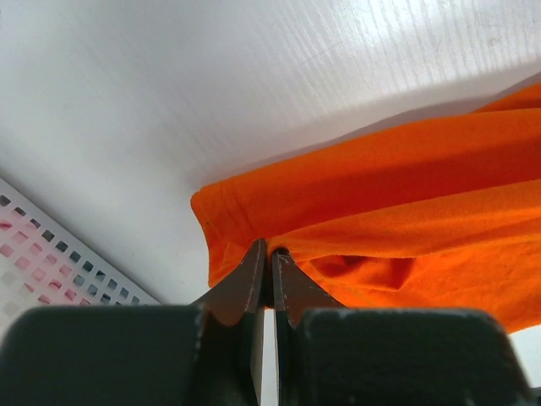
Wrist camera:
| the spot at x=392, y=319 camera depth | 3.3cm |
| nearer the camera, the spot at x=120, y=225 or the spot at x=395, y=39 | the spot at x=395, y=39 |
| the spot at x=445, y=147 or the spot at x=472, y=18 farther away | the spot at x=445, y=147 |
| Euclidean distance the spot at x=395, y=39 to the spot at x=120, y=225 | 19.8cm |
